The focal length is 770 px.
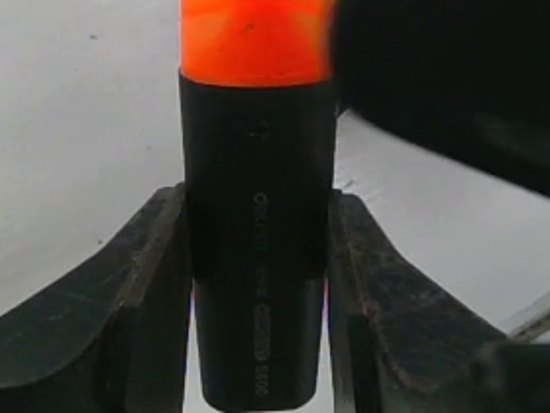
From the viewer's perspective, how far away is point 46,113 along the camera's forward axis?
0.242 m

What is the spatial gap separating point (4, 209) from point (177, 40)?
76 mm

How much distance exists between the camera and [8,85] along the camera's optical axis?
9.35 inches

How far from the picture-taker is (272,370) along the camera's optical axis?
0.504 feet

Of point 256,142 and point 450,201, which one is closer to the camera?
point 256,142

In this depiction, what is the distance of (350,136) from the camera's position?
0.271 m

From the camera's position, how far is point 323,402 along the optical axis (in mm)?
282

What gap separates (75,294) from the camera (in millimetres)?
96

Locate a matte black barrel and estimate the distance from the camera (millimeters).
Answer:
(258, 156), 132 millimeters

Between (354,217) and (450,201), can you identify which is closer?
(354,217)

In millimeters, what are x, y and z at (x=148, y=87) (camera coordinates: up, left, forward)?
(39, 41, 249)

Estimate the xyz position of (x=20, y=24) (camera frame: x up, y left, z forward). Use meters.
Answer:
(0.057, 0.079, 0.236)

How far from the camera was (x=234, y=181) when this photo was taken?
0.134m

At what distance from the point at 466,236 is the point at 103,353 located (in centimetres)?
22.9

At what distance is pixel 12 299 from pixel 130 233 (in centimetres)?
14.2

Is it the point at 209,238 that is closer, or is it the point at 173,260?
the point at 173,260

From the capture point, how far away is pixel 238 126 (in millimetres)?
129

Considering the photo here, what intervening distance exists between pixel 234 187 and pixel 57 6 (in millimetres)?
134
